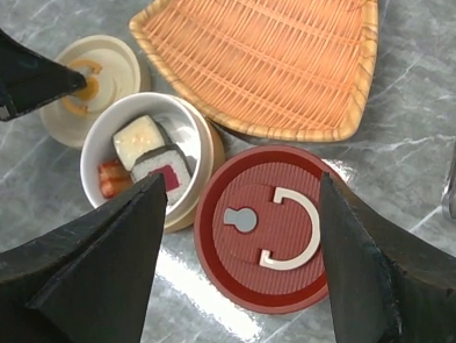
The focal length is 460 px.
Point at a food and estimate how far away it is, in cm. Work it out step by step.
Pixel: (114, 177)
Opposite edges: (100, 184), (125, 171)
Apparent size = sqrt((125 - 100)**2 + (184 - 171)**2) = 28 px
Physical size ~ 2.4 cm
Distance from the camera = focal length * physical size / apparent size = 460 * 2.4 / 28 = 39.4 cm
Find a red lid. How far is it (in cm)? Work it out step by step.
Pixel: (259, 207)
Opposite edges: (256, 310), (271, 146)
Apparent size = sqrt((271 - 256)**2 + (310 - 146)**2) = 165 px
Physical size ~ 11.1 cm
Distance from the camera = focal length * physical size / apparent size = 460 * 11.1 / 165 = 30.9 cm
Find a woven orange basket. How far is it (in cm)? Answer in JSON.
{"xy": [263, 35], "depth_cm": 41.9}
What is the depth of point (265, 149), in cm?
32.8
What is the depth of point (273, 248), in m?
0.312
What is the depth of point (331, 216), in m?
0.121
